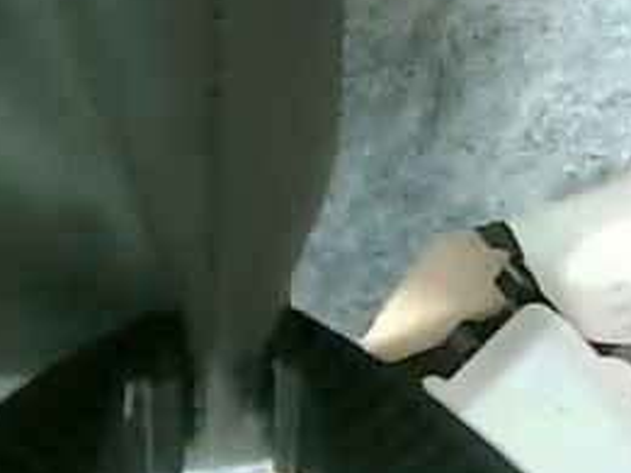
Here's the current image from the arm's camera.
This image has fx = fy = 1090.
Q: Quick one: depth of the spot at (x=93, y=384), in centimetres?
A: 11.9
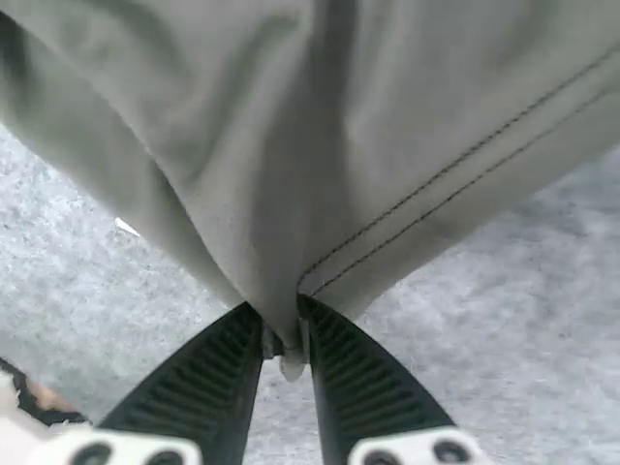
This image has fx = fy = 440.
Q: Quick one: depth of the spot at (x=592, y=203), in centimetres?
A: 13.6
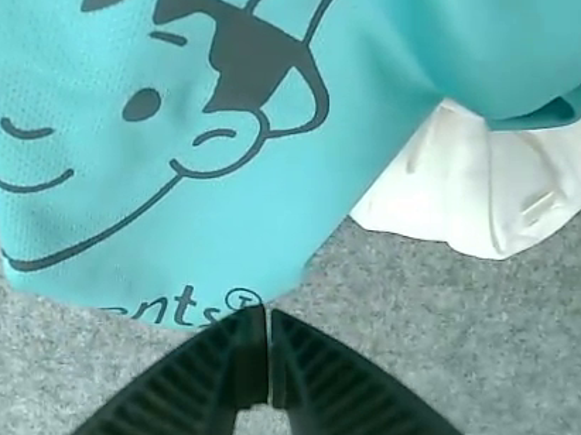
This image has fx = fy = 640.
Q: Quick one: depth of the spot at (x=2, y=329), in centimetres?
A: 28.3
